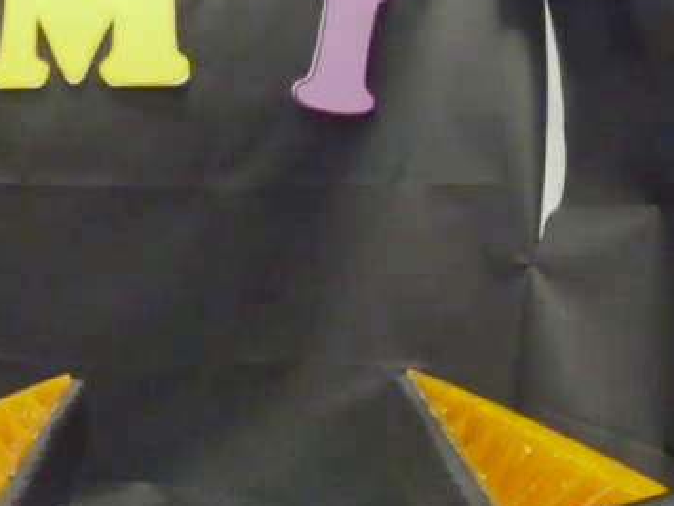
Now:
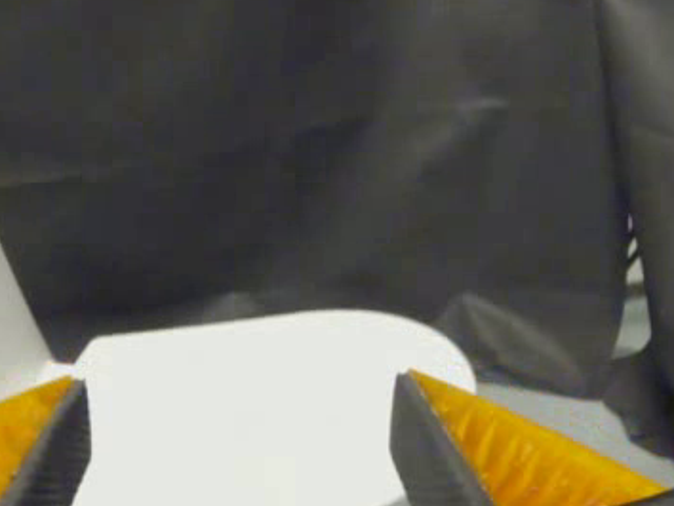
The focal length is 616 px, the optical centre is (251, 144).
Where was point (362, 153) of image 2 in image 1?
[285, 390]
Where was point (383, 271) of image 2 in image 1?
[286, 488]
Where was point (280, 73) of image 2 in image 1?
[223, 310]
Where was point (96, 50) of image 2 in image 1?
[58, 257]
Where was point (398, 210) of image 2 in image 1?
[309, 443]
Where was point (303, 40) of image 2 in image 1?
[250, 284]
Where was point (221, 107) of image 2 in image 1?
[162, 331]
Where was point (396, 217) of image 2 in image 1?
[306, 449]
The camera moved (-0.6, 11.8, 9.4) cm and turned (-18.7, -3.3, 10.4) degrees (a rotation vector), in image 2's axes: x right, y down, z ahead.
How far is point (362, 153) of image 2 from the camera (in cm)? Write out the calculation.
In image 1: (285, 390)
Lens distortion: too large to triangulate
Estimated depth ~ 105.9 cm
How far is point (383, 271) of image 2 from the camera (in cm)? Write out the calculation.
In image 1: (286, 488)
Lens distortion: too large to triangulate
Estimated depth ~ 111.0 cm
